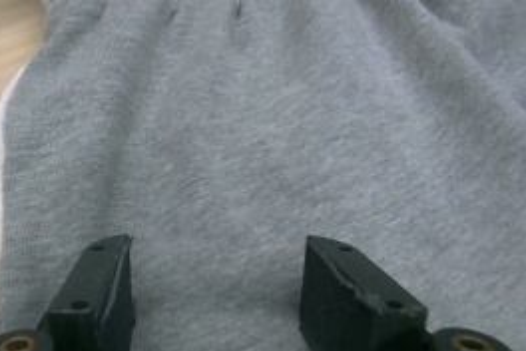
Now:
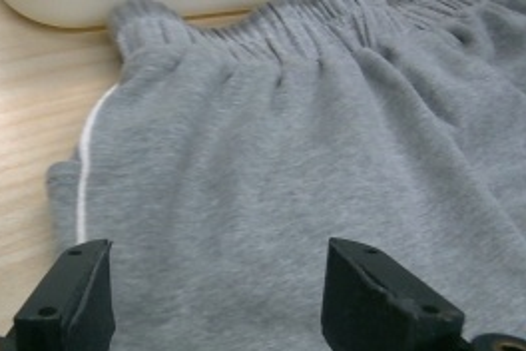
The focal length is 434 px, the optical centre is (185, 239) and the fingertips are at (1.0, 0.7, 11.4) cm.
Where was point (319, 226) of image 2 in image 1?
[299, 179]
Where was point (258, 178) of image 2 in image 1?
[219, 130]
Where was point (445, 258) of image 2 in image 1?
[463, 195]
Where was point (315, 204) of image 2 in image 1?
[292, 153]
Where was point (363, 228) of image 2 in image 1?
[354, 174]
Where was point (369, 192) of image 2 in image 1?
[359, 127]
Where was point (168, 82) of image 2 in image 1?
[95, 32]
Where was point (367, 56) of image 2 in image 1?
out of view
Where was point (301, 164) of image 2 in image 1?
[273, 106]
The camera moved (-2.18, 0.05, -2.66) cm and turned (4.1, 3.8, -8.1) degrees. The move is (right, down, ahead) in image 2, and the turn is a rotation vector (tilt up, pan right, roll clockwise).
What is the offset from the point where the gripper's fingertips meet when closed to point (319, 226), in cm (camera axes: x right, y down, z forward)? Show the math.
Match in image 1: (299, 179)
Lens distortion: small
With the camera's turn undone = (299, 179) rotated by (-4.1, -3.8, 8.1) degrees = (273, 225)
Shift in x = 273 - 319 = -46 px
Pixels from centre = 273 - 185 = 88 px
Depth = (focal length * move right - pixels from centre * move ahead) / shift = (434 * (-2.18) - 88 * (-2.66)) / (-46) = (-946.12 - (-234.08)) / (-46) = -712.04 / (-46) = 15.5 cm
Right of the camera = (x - centre x) * depth / focal length = (319 - 185) * 15.5 / 434 = 4.8 cm
Down from the camera = (y - centre y) * depth / focal length = (226 - 239) * 15.5 / 434 = -0.5 cm
From the fingertips = (right, down, depth) - fingertips = (4.8, -0.5, 15.5) - (1.0, 0.7, 11.4) = (3.8, -1.2, 4.1) cm
If I closed now, would that point be between the fingertips? no
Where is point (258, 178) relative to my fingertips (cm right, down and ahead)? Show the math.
Match in image 1: (219, 130)
Lens distortion: small
With the camera's turn undone = (219, 130) rotated by (-4.1, -3.8, 8.1) degrees = (202, 166)
Shift in x = 202 - 258 = -56 px
Pixels from centre = 202 - 185 = 17 px
Depth = (focal length * move right - pixels from centre * move ahead) / shift = (434 * (-2.18) - 17 * (-2.66)) / (-56) = (-946.12 - (-45.22)) / (-56) = -900.9 / (-56) = 16.1 cm
Right of the camera = (x - centre x) * depth / focal length = (258 - 185) * 16.1 / 434 = 2.7 cm
Down from the camera = (y - centre y) * depth / focal length = (178 - 239) * 16.1 / 434 = -2.3 cm
From the fingertips = (right, down, depth) - fingertips = (2.7, -2.3, 16.1) - (1.0, 0.7, 11.4) = (1.7, -3.0, 4.7) cm
If I closed now, would that point be between the fingertips? no
